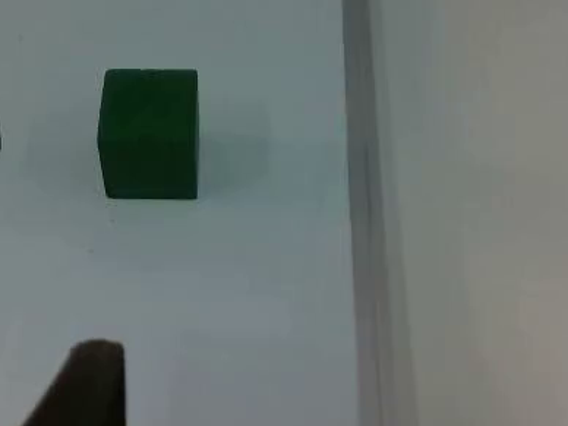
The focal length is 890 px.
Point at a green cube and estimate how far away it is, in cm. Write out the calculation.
Pixel: (150, 114)
Endpoints: (148, 70), (148, 198)
Size in pixels = 198 - 70 = 128 px
True size ≈ 6.6 cm
Depth = focal length · true size / size in pixels = 890 · 6.6 / 128 = 45.9 cm
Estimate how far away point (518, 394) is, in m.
0.39
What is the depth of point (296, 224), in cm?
45.3
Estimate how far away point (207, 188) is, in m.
0.47
